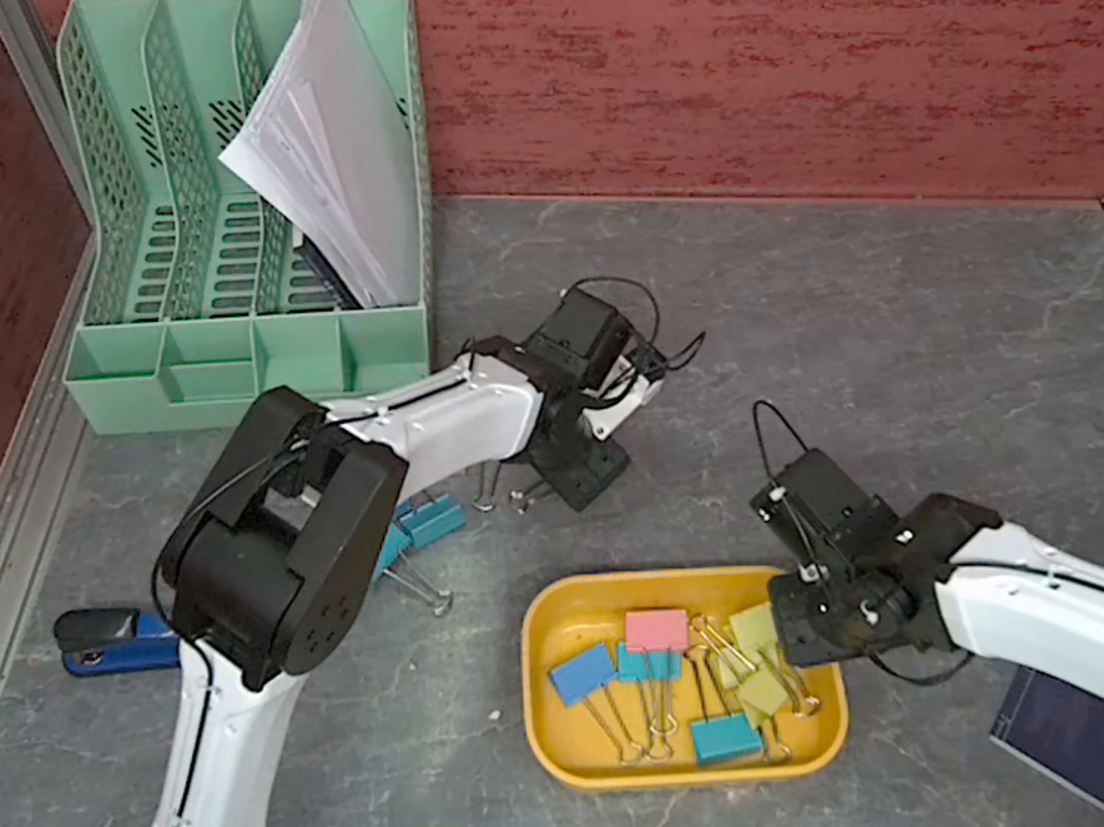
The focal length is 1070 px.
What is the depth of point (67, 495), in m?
1.018
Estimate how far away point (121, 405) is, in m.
0.997
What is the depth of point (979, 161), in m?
1.226
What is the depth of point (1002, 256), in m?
1.192
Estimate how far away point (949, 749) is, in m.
0.857
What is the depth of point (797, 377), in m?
1.089
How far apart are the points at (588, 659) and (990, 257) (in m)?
0.649
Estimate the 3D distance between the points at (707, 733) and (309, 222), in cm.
54.5
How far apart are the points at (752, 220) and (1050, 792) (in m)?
0.640
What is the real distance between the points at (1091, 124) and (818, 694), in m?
0.721
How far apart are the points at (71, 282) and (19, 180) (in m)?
0.152
